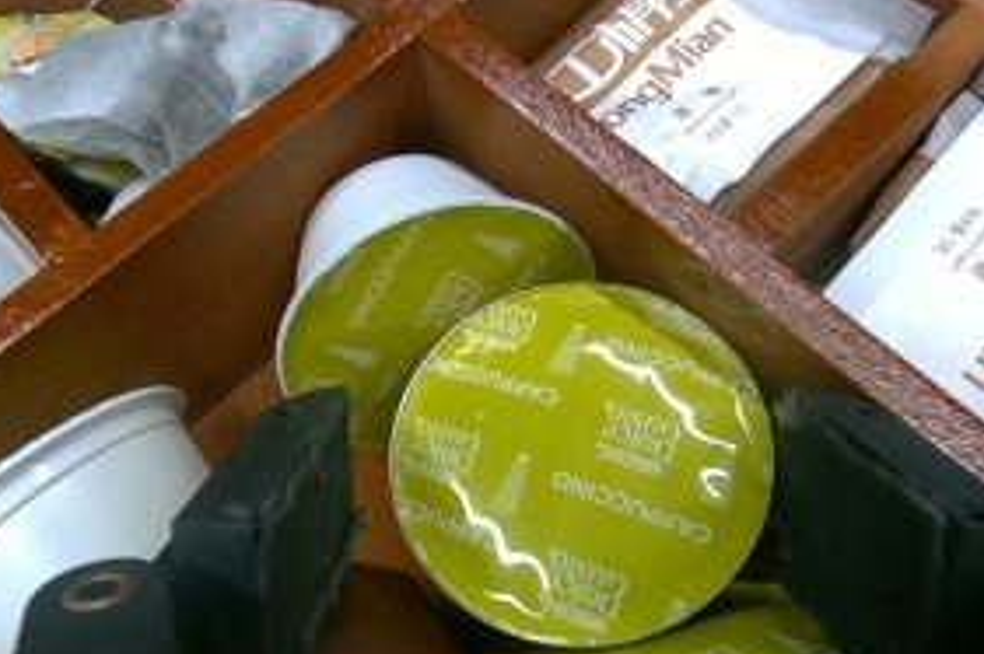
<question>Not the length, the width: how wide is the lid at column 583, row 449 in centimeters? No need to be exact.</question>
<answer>5 centimetres</answer>
